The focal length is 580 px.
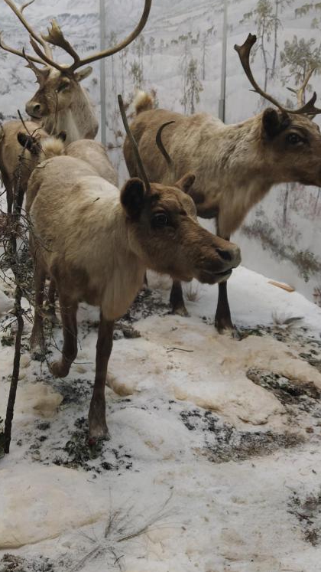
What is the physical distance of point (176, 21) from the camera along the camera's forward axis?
6160 mm

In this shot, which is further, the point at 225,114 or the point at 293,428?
the point at 225,114

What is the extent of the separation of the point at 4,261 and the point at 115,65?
5.94 metres

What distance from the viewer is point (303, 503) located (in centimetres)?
270

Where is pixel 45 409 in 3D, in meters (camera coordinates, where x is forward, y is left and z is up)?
(3.26, 0.64, -0.68)

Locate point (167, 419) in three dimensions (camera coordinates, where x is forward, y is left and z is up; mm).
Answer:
(3298, -38, -734)

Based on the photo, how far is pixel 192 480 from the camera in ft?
9.21

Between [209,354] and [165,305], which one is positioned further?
[165,305]

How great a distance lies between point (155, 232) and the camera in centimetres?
259

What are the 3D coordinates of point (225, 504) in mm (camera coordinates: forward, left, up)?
(2649, -281, -955)

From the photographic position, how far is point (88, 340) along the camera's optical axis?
4219mm

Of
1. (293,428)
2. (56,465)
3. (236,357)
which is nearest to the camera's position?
(56,465)

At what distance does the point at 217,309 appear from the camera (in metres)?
4.52

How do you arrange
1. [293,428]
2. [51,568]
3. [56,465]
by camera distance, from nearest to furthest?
[51,568] < [56,465] < [293,428]

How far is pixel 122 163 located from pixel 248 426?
5.37 metres

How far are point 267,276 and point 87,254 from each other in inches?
113

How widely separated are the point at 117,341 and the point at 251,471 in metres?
1.55

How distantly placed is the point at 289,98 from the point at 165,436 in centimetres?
296

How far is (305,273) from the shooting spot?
4.92 m

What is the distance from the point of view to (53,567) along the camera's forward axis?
7.43 feet

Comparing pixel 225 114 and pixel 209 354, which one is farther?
pixel 225 114

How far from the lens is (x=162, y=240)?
259cm

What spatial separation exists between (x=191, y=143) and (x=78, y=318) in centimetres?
164
